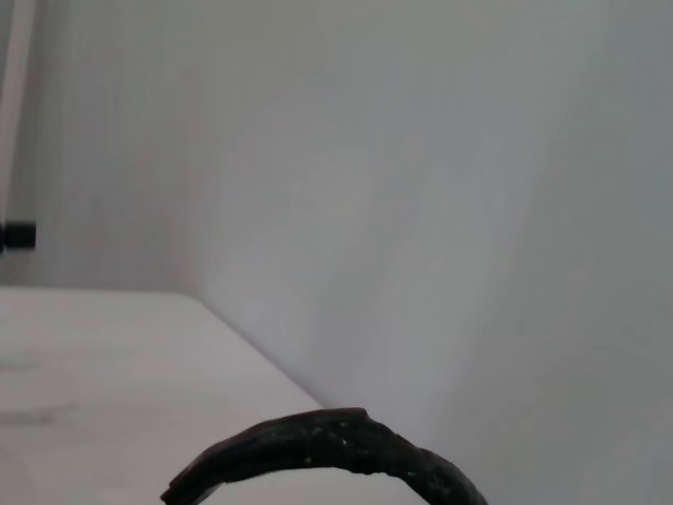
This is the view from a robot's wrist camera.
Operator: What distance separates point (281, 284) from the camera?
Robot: 64.5 cm
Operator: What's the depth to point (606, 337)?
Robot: 40.5 cm
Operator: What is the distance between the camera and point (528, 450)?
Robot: 44.4 cm
